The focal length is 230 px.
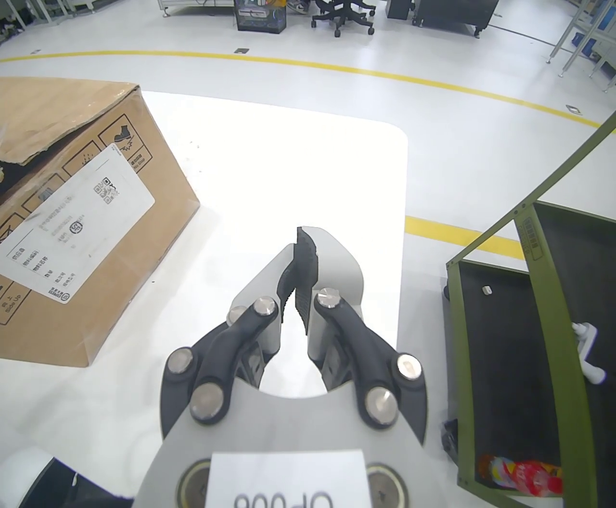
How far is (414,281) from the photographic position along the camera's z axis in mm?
923

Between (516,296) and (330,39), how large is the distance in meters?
2.563

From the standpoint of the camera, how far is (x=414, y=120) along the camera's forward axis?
144.5 centimetres

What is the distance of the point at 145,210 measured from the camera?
0.246 metres

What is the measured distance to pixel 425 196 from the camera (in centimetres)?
114.0

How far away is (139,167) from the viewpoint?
223mm

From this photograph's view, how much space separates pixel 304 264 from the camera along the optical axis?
4.44 inches

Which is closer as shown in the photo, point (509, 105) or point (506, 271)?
point (506, 271)

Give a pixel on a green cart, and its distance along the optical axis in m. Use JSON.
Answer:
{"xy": [500, 346], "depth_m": 0.672}

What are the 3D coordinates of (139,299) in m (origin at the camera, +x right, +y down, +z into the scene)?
(-0.187, 0.062, 0.270)

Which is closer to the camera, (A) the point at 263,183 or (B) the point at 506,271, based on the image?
(A) the point at 263,183

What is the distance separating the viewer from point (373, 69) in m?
1.782

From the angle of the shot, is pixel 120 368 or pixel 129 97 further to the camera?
pixel 120 368

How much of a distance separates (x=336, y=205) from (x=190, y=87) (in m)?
1.935

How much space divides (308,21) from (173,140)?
9.631 feet

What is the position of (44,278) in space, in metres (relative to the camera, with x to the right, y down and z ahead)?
(-0.196, 0.024, 0.169)

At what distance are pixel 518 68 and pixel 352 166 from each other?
9.623 ft

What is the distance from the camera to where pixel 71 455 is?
19.4 centimetres
